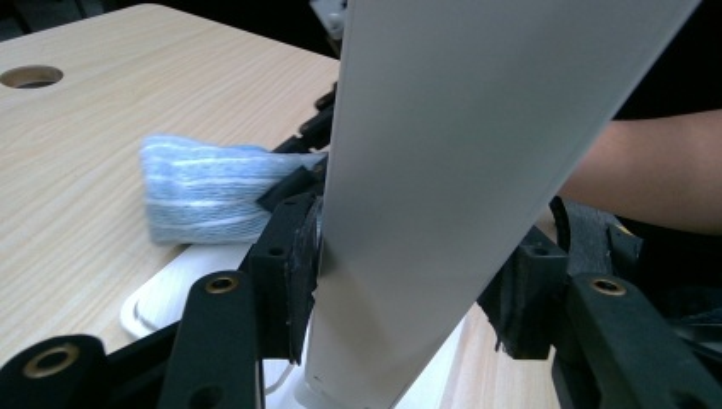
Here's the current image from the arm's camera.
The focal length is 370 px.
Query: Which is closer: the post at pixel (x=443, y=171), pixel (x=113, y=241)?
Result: the post at pixel (x=443, y=171)
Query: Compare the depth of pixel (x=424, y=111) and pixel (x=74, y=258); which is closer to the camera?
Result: pixel (x=424, y=111)
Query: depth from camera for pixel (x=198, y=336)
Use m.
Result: 0.058m
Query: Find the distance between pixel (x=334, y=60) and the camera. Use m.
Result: 0.496m
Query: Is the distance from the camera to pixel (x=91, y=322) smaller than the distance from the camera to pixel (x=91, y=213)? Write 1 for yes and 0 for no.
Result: 1
